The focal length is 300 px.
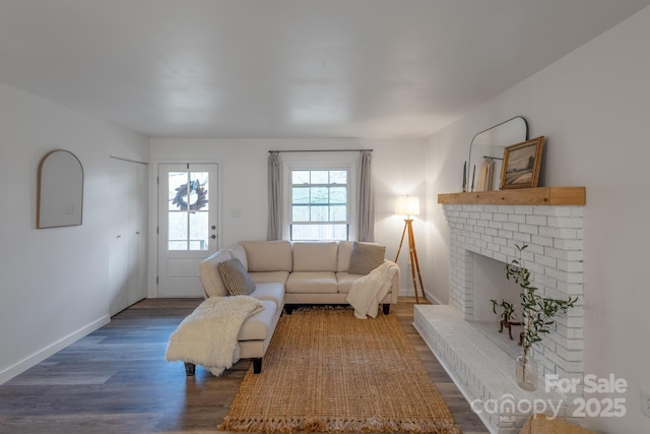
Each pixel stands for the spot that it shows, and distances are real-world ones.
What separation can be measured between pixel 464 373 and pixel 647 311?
3.93ft

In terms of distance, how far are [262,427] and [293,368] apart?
26.5 inches

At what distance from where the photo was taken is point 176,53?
2008mm

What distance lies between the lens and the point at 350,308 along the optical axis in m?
4.09

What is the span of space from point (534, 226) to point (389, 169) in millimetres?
2797

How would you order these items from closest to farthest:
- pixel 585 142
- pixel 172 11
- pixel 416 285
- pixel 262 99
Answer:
pixel 172 11 < pixel 585 142 < pixel 262 99 < pixel 416 285

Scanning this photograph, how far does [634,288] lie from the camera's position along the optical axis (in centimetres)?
160

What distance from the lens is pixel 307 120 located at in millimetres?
3650

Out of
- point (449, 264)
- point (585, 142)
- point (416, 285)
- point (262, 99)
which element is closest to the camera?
point (585, 142)

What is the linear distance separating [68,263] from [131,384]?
1.61 meters

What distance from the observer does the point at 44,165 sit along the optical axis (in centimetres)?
286

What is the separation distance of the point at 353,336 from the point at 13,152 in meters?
3.63

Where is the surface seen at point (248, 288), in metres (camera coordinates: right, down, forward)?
(-0.83, 0.77, 3.25)

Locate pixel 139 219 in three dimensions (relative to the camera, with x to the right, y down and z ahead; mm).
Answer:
(-2805, 31, 4512)

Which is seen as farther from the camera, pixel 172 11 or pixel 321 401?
pixel 321 401

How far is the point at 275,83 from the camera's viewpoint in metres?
2.53

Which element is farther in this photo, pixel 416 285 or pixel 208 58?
pixel 416 285

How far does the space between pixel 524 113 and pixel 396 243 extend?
105 inches

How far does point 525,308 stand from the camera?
2.03 metres

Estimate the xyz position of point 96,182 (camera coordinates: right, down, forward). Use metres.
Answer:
(-2.76, -0.42, 3.61)

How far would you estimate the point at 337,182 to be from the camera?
189 inches

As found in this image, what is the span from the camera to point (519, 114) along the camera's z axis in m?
2.53

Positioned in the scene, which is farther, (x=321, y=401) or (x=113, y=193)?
(x=113, y=193)
